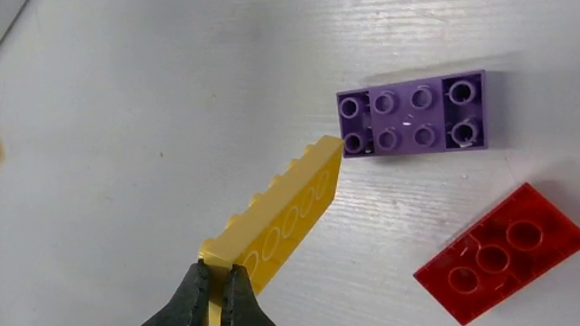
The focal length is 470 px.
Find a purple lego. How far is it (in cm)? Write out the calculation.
Location: (429, 114)
Opposite edges: (340, 121), (484, 109)
Span in pixels = √((484 - 340)² + (121 - 109)²) = 144 px
Real span ≈ 6.1 cm
Distance from the camera = focal length · real span / span in pixels = 470 · 6.1 / 144 = 19.9 cm
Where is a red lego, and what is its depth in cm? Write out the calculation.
Location: (524, 237)
Opposite edges: (442, 304), (559, 211)
Span in pixels = √((559 - 442)² + (304 - 211)²) = 149 px
Real span ≈ 6.2 cm
Distance from the camera = focal length · real span / span in pixels = 470 · 6.2 / 149 = 19.6 cm
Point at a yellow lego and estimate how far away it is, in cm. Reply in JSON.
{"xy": [260, 237], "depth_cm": 15.3}
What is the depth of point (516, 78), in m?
0.19
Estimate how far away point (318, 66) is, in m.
0.24
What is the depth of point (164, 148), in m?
0.32
